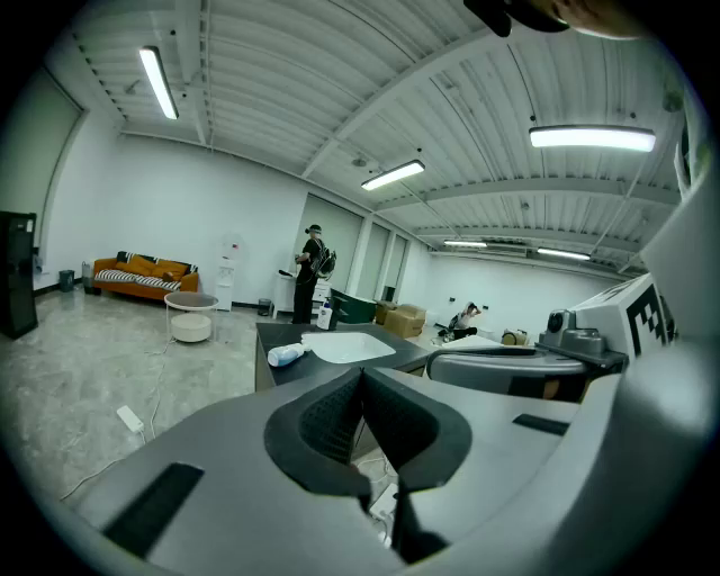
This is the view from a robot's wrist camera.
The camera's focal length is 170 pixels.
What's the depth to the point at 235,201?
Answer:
252.0 cm
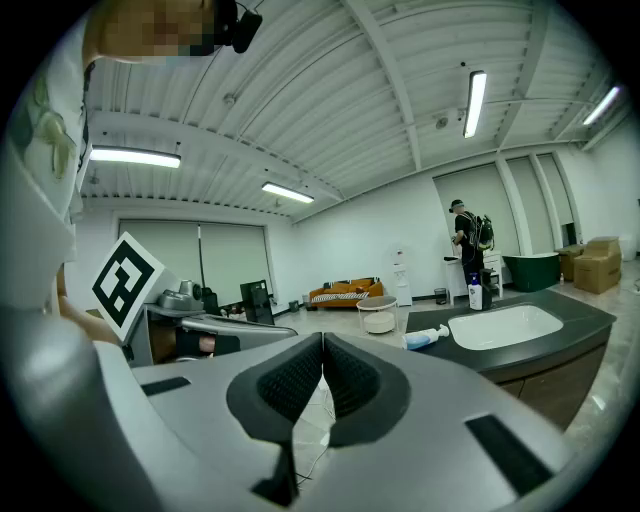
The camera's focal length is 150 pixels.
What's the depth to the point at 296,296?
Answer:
452.7 cm
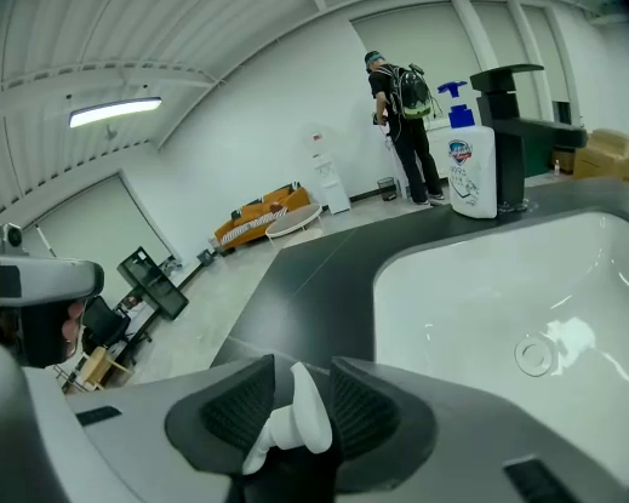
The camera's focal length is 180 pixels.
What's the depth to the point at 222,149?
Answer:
289.5 cm
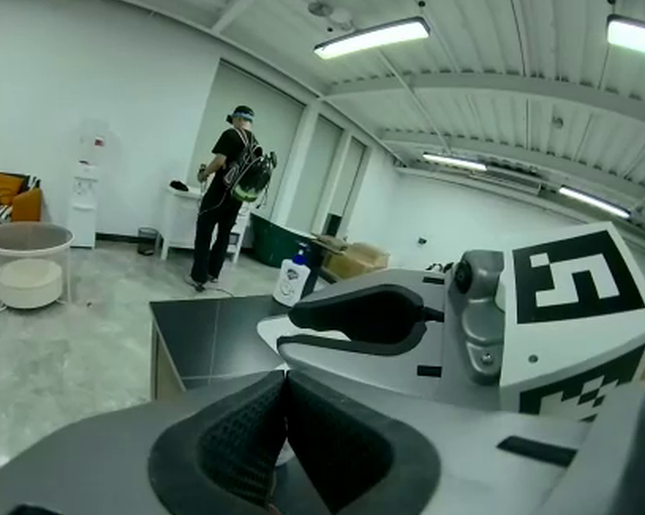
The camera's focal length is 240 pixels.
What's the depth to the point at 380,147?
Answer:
509.9 cm
